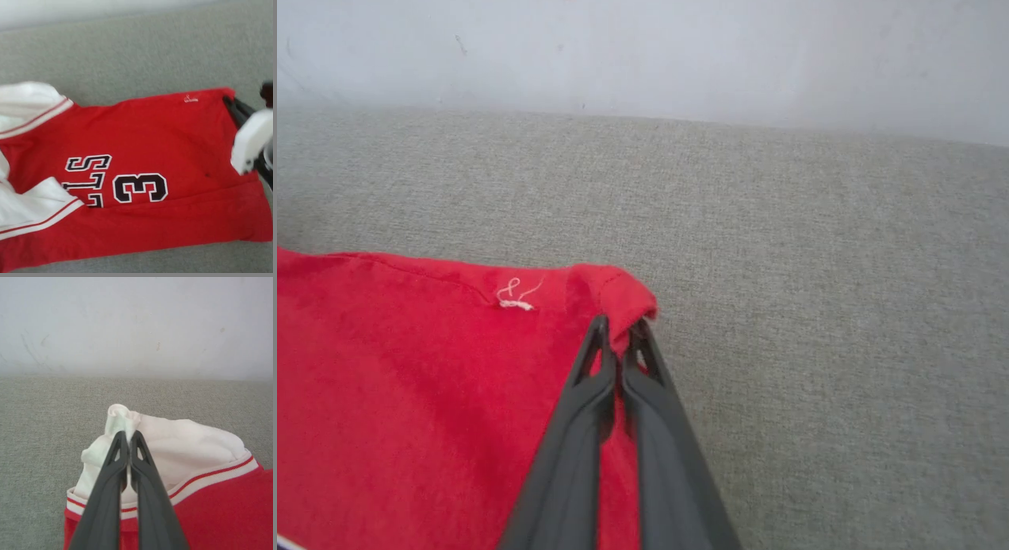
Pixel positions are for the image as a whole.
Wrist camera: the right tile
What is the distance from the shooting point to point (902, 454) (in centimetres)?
16.7

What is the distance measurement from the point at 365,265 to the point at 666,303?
0.165m

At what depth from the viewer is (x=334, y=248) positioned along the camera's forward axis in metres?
0.220

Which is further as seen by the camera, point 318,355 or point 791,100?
point 791,100

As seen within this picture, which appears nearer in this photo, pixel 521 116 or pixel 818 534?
pixel 818 534

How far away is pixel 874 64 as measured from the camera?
35.4 cm

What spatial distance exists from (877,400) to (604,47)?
0.369m

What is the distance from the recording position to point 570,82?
0.414 metres

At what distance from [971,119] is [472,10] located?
0.492 meters

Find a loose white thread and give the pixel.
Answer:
[509, 301]

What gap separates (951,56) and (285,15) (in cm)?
66.5

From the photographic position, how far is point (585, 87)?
1.366 ft

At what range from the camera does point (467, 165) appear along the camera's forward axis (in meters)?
0.268

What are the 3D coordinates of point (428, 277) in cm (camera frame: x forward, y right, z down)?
(20.2, -11.5, 0.1)

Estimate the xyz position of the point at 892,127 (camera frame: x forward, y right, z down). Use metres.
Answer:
(0.403, 0.250, -0.149)

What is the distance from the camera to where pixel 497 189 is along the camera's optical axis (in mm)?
252

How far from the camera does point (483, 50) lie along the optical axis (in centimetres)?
39.4

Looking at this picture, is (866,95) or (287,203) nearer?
(287,203)
